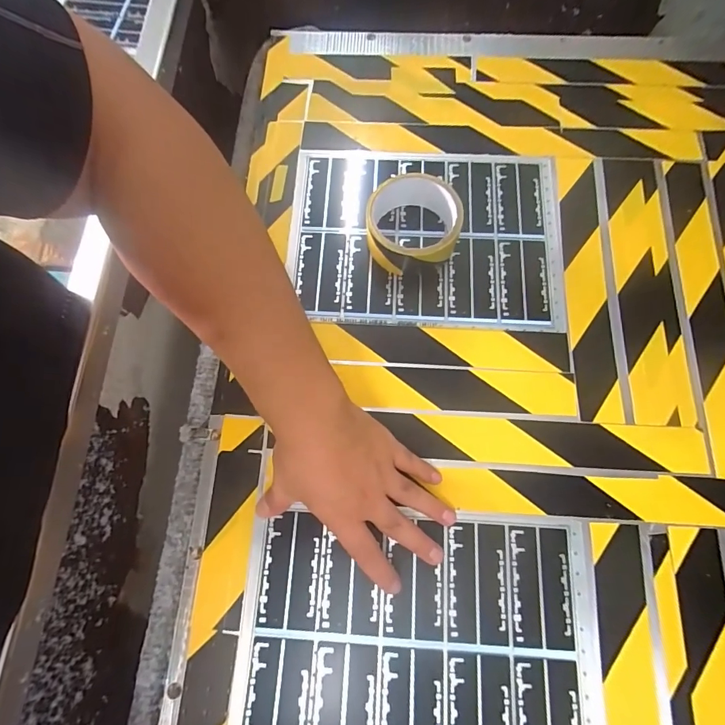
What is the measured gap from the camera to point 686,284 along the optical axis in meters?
0.416

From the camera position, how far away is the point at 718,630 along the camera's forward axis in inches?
12.95

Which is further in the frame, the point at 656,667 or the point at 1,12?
the point at 656,667

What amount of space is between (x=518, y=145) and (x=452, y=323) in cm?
22.4

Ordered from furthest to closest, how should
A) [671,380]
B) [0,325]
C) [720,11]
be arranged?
[720,11] → [671,380] → [0,325]

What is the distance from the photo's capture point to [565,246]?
1.422 feet

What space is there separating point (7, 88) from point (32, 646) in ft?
1.115

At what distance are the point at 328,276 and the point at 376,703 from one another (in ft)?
1.189

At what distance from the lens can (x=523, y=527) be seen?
357 millimetres

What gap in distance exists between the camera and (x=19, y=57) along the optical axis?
0.598 feet

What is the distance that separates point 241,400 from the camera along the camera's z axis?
394 mm

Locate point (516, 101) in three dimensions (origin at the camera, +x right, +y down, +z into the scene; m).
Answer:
(0.178, -0.300, 0.487)

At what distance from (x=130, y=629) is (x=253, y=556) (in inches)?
9.46

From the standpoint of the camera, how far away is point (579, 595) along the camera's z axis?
34.2 centimetres

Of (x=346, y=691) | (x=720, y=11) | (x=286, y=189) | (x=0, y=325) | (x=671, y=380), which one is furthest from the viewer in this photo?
(x=720, y=11)

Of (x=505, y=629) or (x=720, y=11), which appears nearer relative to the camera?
(x=505, y=629)

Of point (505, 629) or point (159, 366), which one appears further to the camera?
point (159, 366)

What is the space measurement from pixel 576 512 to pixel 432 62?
511 millimetres

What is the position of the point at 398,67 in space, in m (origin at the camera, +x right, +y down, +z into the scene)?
(0.042, -0.348, 0.499)

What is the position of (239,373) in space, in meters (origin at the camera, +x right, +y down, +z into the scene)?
(-0.079, 0.007, 0.271)

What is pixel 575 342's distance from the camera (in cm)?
40.5

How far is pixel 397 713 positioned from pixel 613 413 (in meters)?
0.302

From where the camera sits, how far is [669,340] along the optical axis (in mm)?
399
